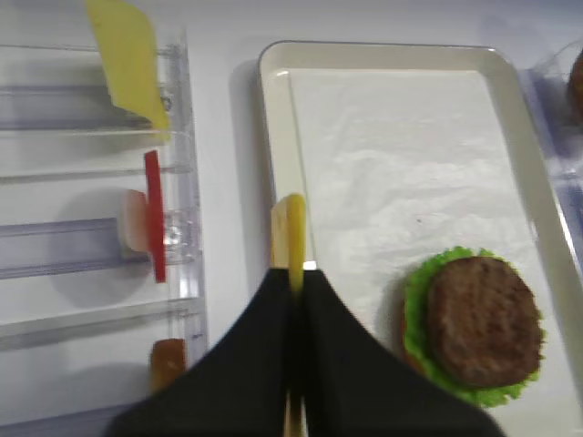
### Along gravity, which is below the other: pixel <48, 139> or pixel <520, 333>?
pixel <48, 139>

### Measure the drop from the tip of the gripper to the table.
8.3 inches

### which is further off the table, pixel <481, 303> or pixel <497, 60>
pixel <481, 303>

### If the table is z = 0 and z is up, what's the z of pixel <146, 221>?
2.2 inches

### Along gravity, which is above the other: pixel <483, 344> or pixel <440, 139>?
pixel <483, 344>

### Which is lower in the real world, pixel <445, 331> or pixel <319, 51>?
pixel <319, 51>

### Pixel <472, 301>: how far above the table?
1.8 inches

